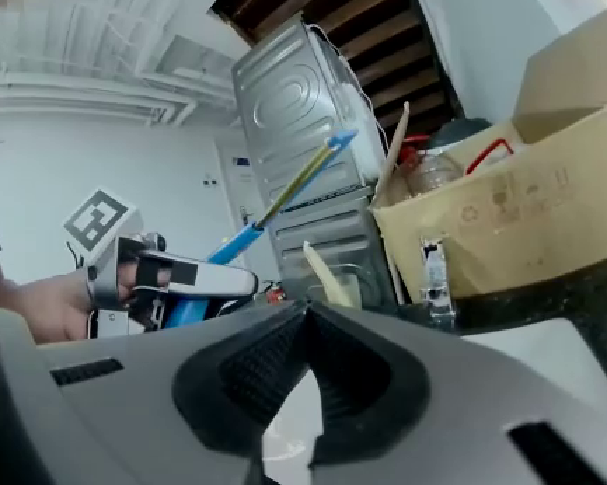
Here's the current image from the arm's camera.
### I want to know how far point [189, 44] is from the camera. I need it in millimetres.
1214 millimetres

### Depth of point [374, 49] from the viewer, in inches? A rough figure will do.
46 inches

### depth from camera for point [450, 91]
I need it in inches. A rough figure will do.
56 inches

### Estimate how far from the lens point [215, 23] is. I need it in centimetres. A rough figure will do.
96 centimetres

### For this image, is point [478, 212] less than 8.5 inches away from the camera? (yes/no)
No

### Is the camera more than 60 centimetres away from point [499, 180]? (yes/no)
No

